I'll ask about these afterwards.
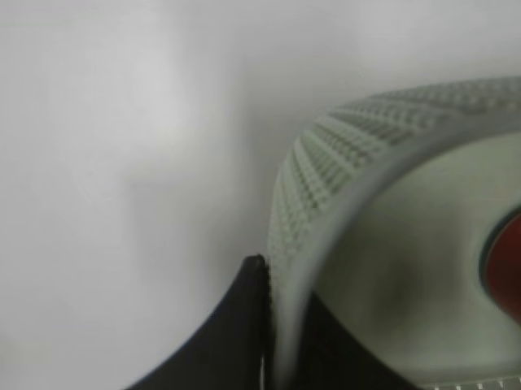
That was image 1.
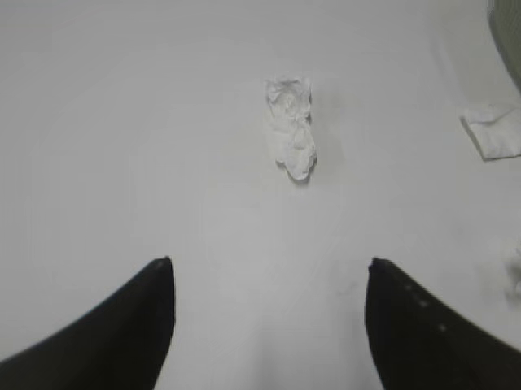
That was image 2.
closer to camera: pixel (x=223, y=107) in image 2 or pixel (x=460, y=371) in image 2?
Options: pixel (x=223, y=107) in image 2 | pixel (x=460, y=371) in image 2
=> pixel (x=460, y=371) in image 2
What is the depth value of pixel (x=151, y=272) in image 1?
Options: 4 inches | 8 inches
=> 8 inches
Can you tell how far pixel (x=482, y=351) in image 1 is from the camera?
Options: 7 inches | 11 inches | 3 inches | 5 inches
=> 7 inches
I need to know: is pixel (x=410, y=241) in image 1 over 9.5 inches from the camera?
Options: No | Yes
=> No
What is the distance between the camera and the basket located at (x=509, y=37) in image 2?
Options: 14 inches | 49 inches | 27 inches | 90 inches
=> 14 inches
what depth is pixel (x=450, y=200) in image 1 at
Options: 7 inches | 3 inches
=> 7 inches
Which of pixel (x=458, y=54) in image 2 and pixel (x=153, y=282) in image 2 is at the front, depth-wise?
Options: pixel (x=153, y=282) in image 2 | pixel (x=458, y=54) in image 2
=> pixel (x=153, y=282) in image 2
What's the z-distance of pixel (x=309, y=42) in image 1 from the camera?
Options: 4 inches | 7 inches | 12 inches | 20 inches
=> 7 inches
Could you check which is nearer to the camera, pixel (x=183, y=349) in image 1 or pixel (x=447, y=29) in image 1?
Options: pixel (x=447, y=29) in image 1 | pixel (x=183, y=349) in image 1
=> pixel (x=183, y=349) in image 1
